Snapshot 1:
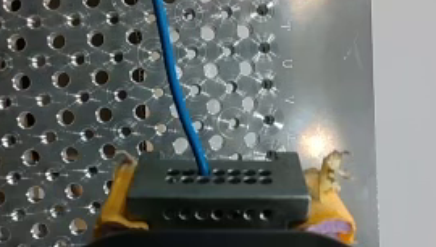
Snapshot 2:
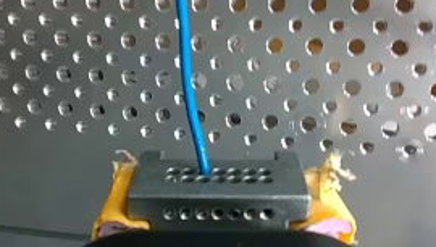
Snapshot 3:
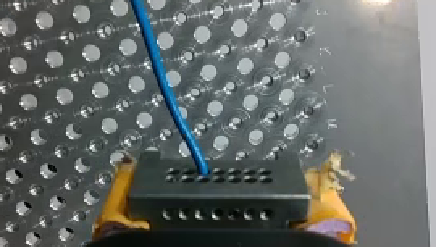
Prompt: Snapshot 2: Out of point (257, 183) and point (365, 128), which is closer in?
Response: point (257, 183)

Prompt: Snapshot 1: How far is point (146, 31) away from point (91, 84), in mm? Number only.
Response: 41

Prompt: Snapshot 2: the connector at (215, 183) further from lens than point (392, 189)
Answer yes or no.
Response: no

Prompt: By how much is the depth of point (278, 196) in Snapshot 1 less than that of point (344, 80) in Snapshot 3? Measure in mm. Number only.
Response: 154

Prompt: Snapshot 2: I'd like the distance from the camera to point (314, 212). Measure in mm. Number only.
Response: 116

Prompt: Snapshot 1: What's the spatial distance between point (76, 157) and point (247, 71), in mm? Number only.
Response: 105

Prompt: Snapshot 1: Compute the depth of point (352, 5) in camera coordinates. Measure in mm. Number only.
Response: 275

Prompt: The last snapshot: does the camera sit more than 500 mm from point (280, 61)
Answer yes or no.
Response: no

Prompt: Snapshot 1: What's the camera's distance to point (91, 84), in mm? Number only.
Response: 260

